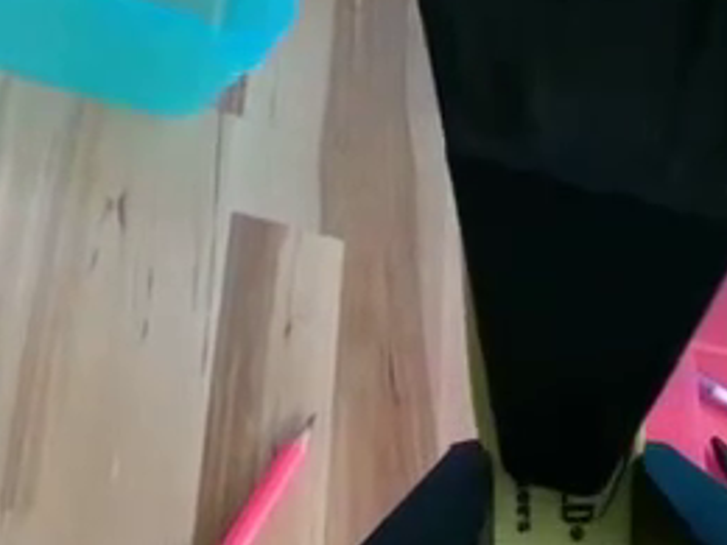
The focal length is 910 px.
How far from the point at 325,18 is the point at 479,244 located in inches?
13.05

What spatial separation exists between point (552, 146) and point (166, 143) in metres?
0.283

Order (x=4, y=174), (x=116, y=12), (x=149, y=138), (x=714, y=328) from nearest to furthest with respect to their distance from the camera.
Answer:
(x=116, y=12) → (x=4, y=174) → (x=149, y=138) → (x=714, y=328)

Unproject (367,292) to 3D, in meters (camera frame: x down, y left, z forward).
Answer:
(0.008, -0.003, 0.352)

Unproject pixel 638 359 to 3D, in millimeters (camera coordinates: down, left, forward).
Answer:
(8, -26, 83)

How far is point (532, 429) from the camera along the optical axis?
0.301ft

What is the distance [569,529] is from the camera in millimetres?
100

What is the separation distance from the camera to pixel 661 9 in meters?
0.062

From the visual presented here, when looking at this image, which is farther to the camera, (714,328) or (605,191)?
(714,328)

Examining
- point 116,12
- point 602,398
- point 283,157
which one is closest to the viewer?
point 602,398

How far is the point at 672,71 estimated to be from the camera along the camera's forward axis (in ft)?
0.212

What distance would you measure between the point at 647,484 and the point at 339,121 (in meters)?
0.302

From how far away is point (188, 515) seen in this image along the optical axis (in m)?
0.294

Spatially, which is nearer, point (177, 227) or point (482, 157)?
point (482, 157)

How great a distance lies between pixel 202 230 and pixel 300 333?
50 millimetres

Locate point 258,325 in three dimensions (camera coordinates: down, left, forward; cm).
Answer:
(1.9, 3.6, 32.8)

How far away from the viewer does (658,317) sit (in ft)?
0.261

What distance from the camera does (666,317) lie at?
7.9 cm

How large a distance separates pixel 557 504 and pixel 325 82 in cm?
30.1

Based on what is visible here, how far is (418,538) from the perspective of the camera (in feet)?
0.255

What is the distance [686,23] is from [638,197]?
0.049 ft

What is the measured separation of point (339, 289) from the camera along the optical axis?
34.8cm
